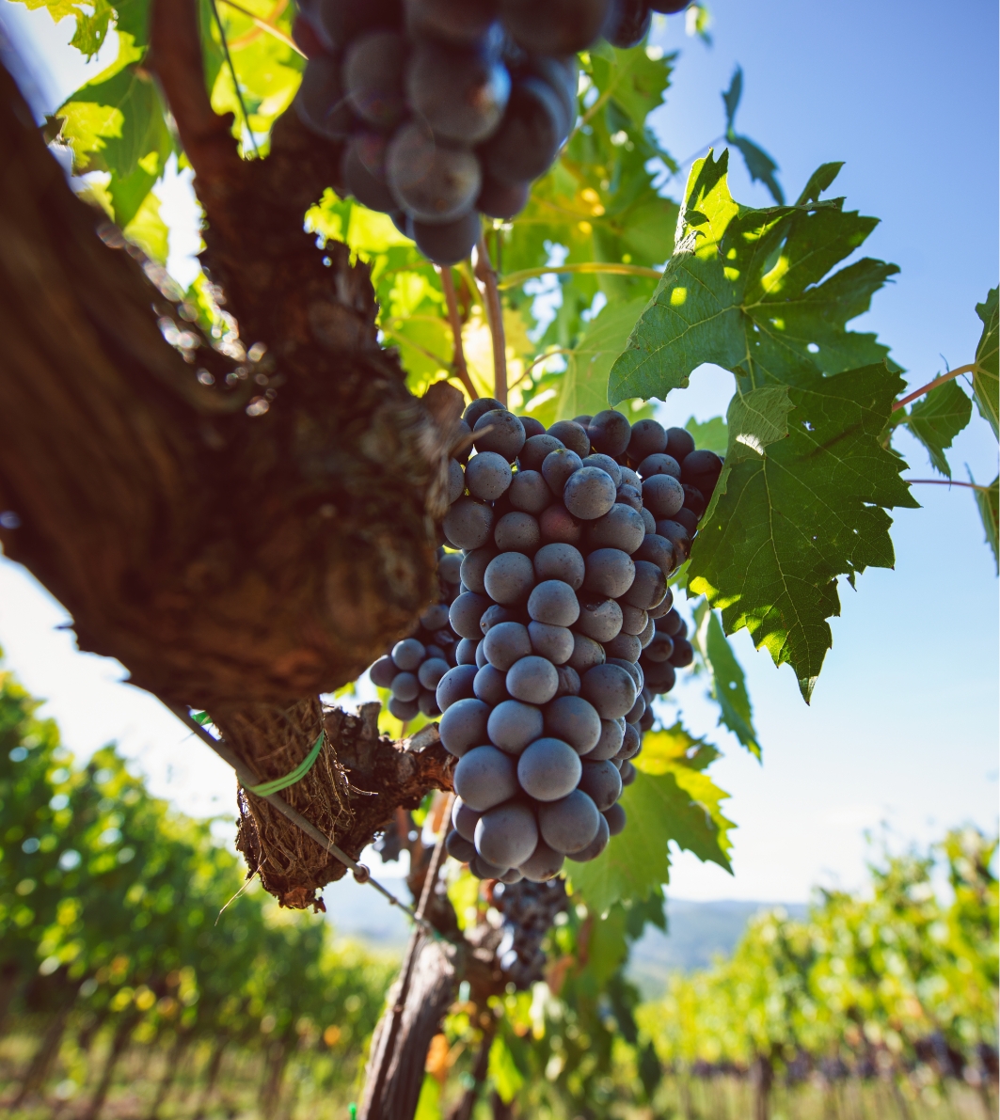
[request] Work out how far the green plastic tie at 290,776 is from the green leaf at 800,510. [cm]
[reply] About 17.6 cm.
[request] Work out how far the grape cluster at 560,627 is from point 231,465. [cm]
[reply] About 10.7 cm.
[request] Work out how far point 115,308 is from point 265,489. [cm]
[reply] About 3.7 cm.
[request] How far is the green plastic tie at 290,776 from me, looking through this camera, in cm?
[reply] It's 19.4 cm away.
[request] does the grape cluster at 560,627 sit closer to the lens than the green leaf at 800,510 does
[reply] Yes
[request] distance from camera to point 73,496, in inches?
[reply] About 5.0 in from the camera.
